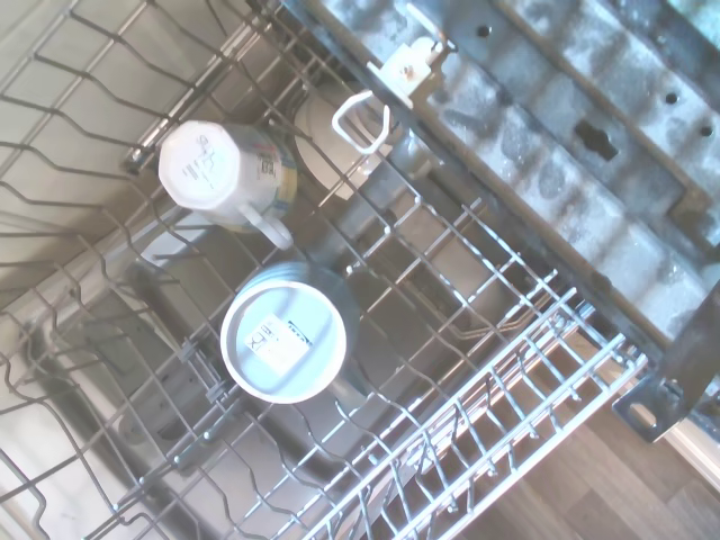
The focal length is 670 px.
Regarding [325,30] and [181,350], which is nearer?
[325,30]

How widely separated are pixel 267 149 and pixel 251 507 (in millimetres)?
293

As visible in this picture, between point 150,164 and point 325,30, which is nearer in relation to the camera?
point 325,30

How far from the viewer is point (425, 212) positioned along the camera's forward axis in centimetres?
51.8

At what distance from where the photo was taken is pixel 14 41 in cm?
37.8

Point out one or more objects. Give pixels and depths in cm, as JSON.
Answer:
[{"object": "small white mug", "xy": [221, 173], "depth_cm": 43.7}, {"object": "mug cup", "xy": [286, 344], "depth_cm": 40.6}]

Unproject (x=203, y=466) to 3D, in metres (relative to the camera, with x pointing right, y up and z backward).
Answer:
(-0.136, -0.157, -0.555)

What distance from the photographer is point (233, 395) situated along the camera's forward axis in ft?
1.740

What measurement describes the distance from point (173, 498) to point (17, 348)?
185mm

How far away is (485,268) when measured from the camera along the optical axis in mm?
517

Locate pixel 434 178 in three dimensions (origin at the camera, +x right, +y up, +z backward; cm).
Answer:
(4.9, 7.3, -51.1)

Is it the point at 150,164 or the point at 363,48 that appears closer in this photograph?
the point at 363,48

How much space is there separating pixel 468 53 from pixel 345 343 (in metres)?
0.184

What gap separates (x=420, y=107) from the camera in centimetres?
28.9

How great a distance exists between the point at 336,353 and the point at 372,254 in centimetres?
13.6

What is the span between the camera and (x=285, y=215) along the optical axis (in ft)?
1.655

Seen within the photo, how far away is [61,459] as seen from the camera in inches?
22.77

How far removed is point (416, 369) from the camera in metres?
0.525
